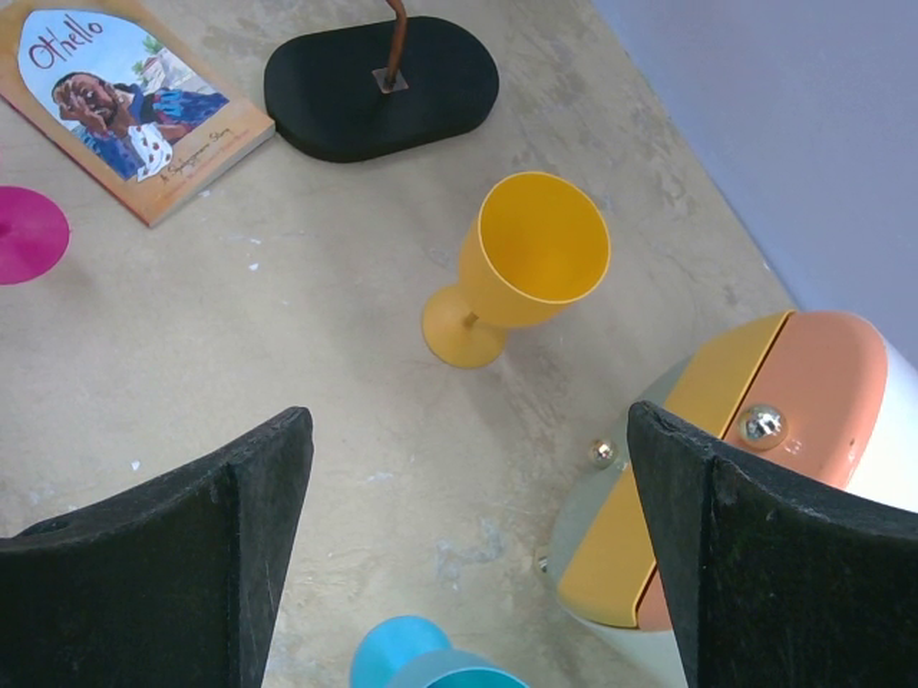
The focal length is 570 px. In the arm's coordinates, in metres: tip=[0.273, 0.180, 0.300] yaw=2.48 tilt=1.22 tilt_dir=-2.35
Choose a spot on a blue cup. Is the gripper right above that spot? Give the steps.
Blue cup: at (422, 662)
Where the gripper would land: (349, 487)
Error right in the picture ≈ 0.030 m
Error up in the picture ≈ -0.096 m
Picture right, in the arm's axes = (cos(yaw), sin(yaw)) = (cos(2.48), sin(2.48)) = (-0.789, 0.614)
Picture up, in the arm's axes = (-sin(yaw), cos(yaw)) = (-0.614, -0.789)
Move = error right × picture right + error up × picture up = 0.030 × (-0.789, 0.614) + (-0.096) × (-0.614, -0.789) = (0.035, 0.094) m
Goal = tip + move = (0.273, 0.180) + (0.035, 0.094) = (0.308, 0.274) m
Distance to move = √(0.035² + 0.094²) = 0.100 m
Lined up (within 0.02 m)? 0.100 ≥ 0.02, so no
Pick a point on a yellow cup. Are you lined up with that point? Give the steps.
Yellow cup: at (537, 247)
Where the gripper would land: (349, 487)
Error right in the picture ≈ 0.104 m
Error up in the picture ≈ 0.152 m
Picture right, in the arm's axes = (cos(yaw), sin(yaw)) = (cos(2.48), sin(2.48)) = (-0.789, 0.614)
Picture up, in the arm's axes = (-sin(yaw), cos(yaw)) = (-0.614, -0.789)
Move = error right × picture right + error up × picture up = 0.104 × (-0.789, 0.614) + 0.152 × (-0.614, -0.789) = (-0.175, -0.056) m
Goal = tip + move = (0.273, 0.180) + (-0.175, -0.056) = (0.098, 0.124) m
Distance to move = √((-0.175)² + (-0.056)²) = 0.184 m
Lined up (within 0.02 m)? 0.184 ≥ 0.02, so no
